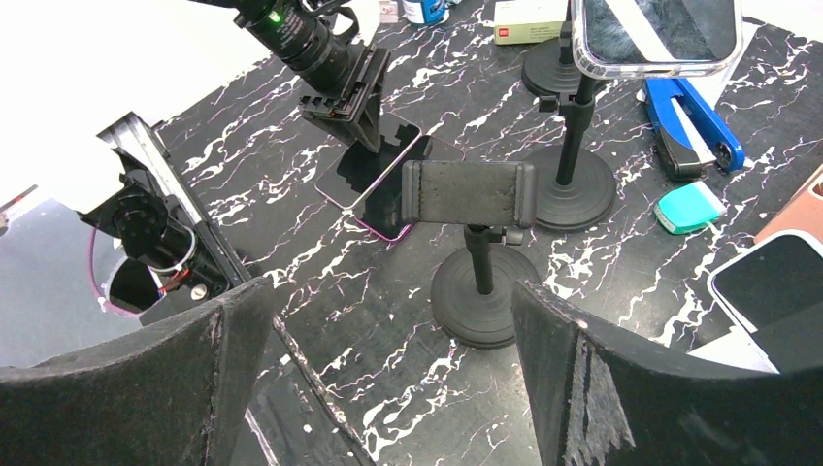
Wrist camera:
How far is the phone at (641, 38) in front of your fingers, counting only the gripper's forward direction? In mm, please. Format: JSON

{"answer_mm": 116}

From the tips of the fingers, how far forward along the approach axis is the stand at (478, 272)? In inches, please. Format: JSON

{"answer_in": 5.1}

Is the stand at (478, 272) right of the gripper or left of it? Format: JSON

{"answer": "right"}

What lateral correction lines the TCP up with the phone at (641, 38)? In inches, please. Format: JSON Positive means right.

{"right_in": 4.7}

